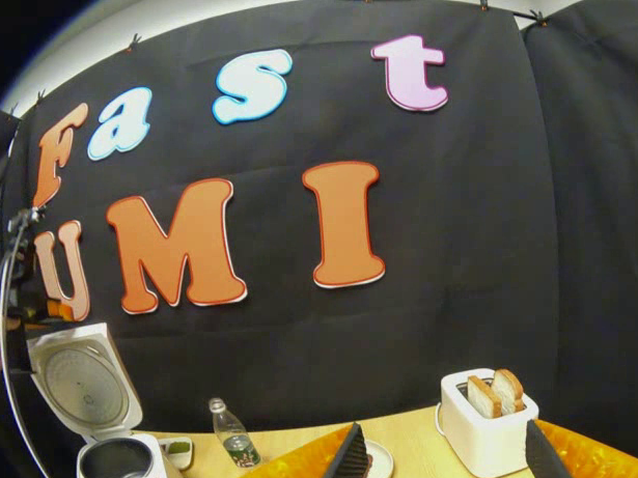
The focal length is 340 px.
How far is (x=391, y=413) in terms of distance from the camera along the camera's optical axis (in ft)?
2.295

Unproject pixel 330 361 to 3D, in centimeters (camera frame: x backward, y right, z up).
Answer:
(-71.4, 1.3, -31.0)

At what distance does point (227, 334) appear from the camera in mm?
722

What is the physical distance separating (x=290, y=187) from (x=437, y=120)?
0.375 m

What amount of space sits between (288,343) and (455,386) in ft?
1.262

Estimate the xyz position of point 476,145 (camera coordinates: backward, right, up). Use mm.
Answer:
(-697, 351, 263)

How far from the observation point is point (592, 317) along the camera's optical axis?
1.783 ft

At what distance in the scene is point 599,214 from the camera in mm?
549

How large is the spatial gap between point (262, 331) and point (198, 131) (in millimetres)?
538

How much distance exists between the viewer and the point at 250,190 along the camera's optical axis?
72.0cm

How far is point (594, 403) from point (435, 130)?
2.819ft

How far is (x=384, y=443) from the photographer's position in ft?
1.792

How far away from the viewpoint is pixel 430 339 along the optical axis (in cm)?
69.4

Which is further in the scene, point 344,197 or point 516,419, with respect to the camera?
point 344,197

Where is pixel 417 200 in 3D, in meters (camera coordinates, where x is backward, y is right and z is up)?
(-0.703, 0.211, 0.098)

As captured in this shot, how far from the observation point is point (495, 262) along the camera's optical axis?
2.246 ft

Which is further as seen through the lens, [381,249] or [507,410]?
[381,249]

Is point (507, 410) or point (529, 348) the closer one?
point (507, 410)

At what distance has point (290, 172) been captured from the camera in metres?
0.719

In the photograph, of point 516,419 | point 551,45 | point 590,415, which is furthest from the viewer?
point 551,45

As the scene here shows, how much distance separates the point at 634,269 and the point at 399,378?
2.014 feet

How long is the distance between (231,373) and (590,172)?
100.9 centimetres

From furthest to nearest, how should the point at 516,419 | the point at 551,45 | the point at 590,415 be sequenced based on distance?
the point at 551,45 → the point at 590,415 → the point at 516,419
